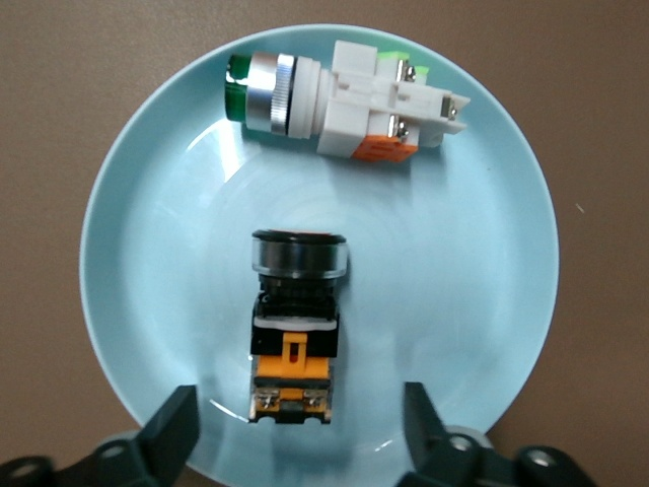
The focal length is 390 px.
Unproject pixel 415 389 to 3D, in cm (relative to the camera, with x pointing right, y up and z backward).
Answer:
(3.2, -5.2, -14.4)

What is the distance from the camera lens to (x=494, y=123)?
154mm

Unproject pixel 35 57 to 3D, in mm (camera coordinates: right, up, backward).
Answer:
(-110, 72, -147)

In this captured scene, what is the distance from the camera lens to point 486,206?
167 mm

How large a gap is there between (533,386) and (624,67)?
0.489 ft

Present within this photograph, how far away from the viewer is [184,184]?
0.500ft

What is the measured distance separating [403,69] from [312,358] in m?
0.10

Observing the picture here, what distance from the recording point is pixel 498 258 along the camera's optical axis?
169 mm

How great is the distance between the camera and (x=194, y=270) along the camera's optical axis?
0.512 feet

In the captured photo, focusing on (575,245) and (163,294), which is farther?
(575,245)

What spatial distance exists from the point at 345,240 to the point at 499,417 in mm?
99

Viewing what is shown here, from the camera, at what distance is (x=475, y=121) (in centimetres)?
15.6

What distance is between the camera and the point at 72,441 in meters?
0.16

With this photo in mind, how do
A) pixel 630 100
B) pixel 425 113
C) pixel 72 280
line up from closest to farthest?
pixel 425 113
pixel 72 280
pixel 630 100

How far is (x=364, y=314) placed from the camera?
6.52 inches

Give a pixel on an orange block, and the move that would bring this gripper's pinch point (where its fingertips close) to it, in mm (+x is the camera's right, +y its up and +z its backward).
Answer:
(295, 340), offset (0, 31, 33)

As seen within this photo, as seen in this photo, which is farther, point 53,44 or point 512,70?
point 512,70

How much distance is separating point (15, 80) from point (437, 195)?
17.0 centimetres
